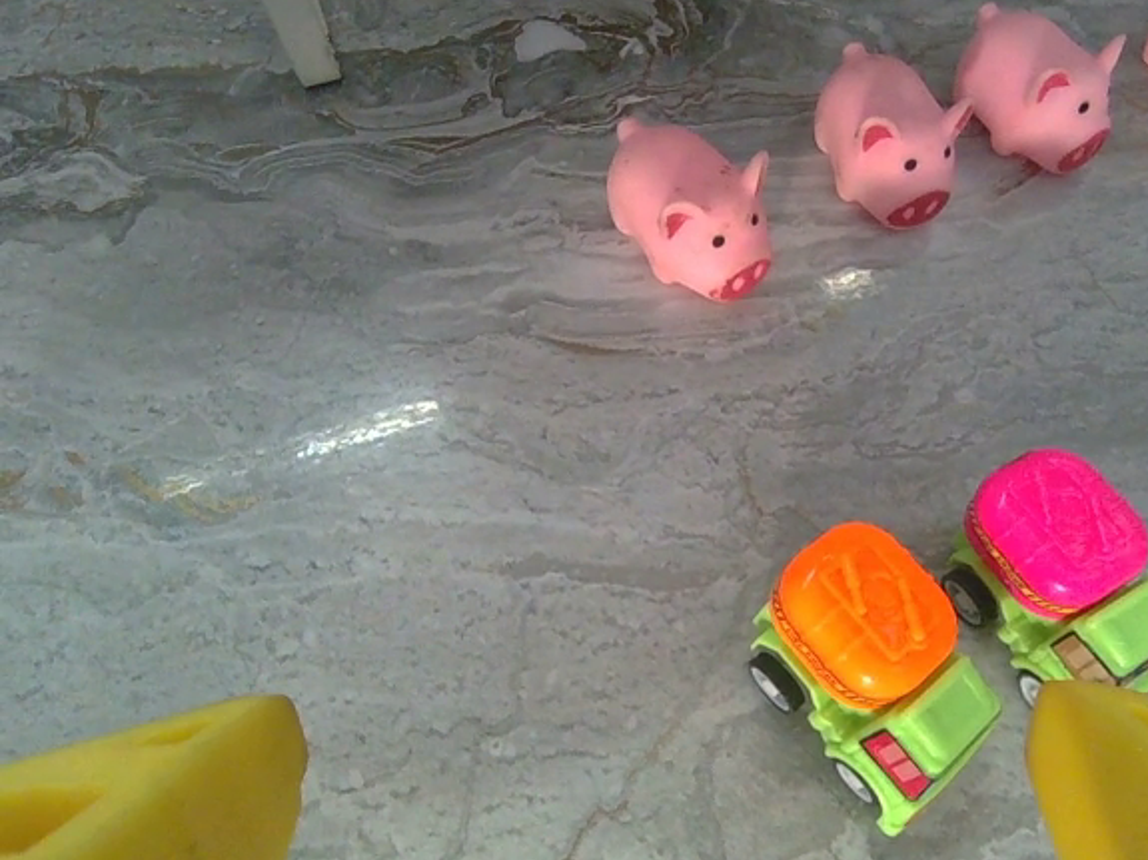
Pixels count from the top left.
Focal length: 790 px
If the orange-topped toy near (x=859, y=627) were pushed to the left in the image, would it end up nearer the photo's centre? Format: JSON
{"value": "yes"}
Is more or less of the orange-topped toy found on the photo's right half than on its left half? Format: JSON
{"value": "more"}
